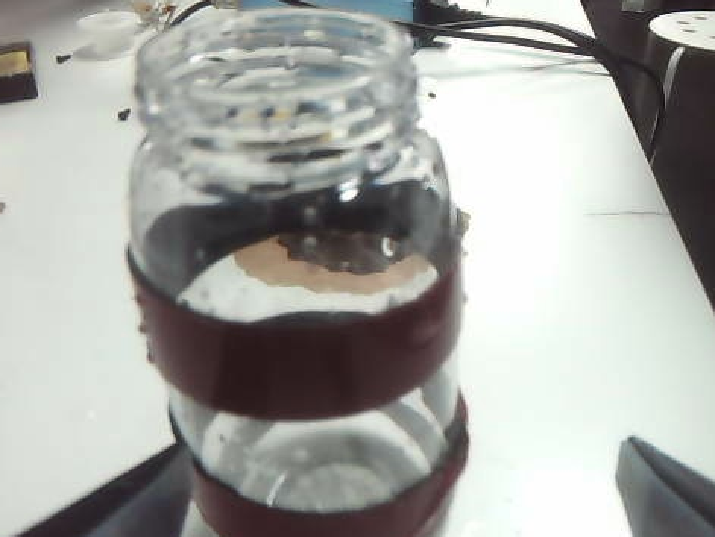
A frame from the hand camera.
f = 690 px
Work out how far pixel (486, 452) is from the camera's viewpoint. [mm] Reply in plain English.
Pixel (486, 452) is at a depth of 220 mm.
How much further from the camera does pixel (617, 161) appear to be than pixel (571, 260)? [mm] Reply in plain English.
With pixel (571, 260) set to zero depth, pixel (617, 161) sits at 66 mm.
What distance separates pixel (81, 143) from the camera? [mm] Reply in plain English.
Measured from the camera, pixel (81, 143) is 399 mm away.
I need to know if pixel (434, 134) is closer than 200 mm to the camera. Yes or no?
No.
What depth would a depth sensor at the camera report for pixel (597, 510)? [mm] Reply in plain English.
The distance from the camera to pixel (597, 510) is 201 mm.
